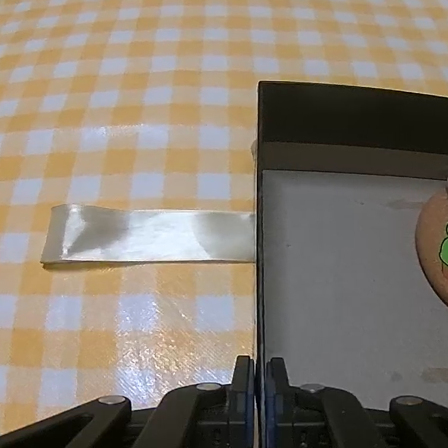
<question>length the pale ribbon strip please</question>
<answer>The true length of the pale ribbon strip, not its pixel size, is 4.5in.</answer>
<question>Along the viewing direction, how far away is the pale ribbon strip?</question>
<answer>The camera is separated from the pale ribbon strip by 8.8in.</answer>
